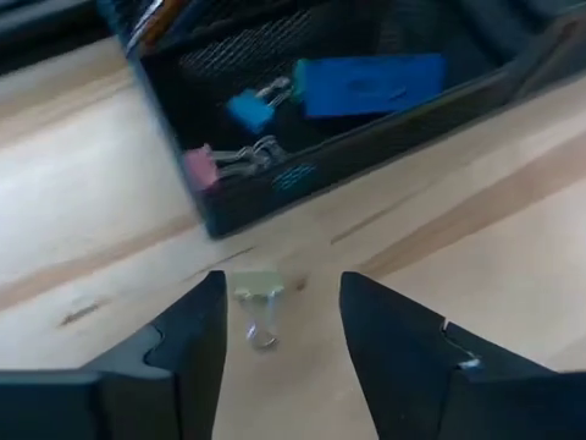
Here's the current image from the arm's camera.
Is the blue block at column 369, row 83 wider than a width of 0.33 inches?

yes

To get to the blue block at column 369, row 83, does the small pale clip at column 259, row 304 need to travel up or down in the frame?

up

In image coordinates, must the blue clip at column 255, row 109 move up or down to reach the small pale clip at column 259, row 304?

down

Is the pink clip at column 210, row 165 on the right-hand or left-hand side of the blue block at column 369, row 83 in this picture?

left

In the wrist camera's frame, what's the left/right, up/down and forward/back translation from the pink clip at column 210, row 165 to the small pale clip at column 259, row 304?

0.7 inches to the right, then 1.9 inches down, then 0.5 inches back

